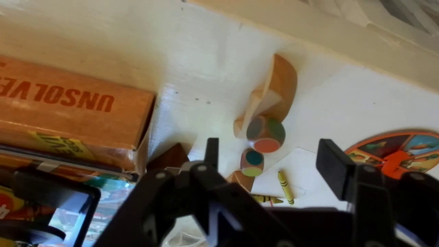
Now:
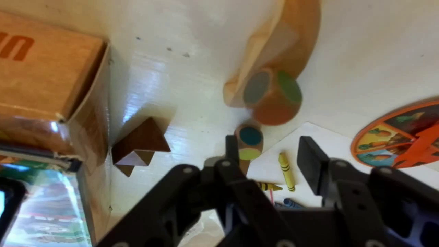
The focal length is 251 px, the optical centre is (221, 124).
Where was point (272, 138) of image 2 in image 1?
[271, 159]
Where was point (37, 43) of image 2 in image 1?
[116, 99]
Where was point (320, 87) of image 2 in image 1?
[304, 123]
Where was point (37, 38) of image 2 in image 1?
[115, 96]
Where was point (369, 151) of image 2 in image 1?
hidden
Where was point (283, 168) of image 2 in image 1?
[282, 183]
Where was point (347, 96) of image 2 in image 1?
[326, 129]
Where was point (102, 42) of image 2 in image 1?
[153, 96]
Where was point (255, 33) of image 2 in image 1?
[255, 89]
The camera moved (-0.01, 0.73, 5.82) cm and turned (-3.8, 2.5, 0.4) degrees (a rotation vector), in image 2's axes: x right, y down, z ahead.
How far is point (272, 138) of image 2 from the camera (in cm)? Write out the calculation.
In image 1: (271, 159)
Lens distortion: small
Corrected for the turn = (271, 159) rotated by (3.8, -2.5, -0.4) degrees = (260, 142)
Parallax in x = 260 − 272 = -12 px
Pixels from centre = 260 − 221 = 39 px
Depth = (focal length × move right − pixels from centre × move ahead) ÷ parallax = (251 × (-0.01) − 39 × 5.82) ÷ (-12) = (-2.51 − 226.98) ÷ (-12) = -229.49 ÷ (-12) = 19.1 cm
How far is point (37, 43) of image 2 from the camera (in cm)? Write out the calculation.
In image 1: (116, 99)
Lens distortion: small
Corrected for the turn = (116, 99) rotated by (3.8, -2.5, -0.4) degrees = (102, 82)
Parallax in x = 102 − 37 = 65 px
Pixels from centre = 102 − 221 = -119 px
Depth = (focal length × move right − pixels from centre × move ahead) ÷ parallax = (251 × (-0.01) − (-119) × 5.82) ÷ 65 = (-2.51 − (-692.58)) ÷ 65 = 690.07 ÷ 65 = 10.6 cm
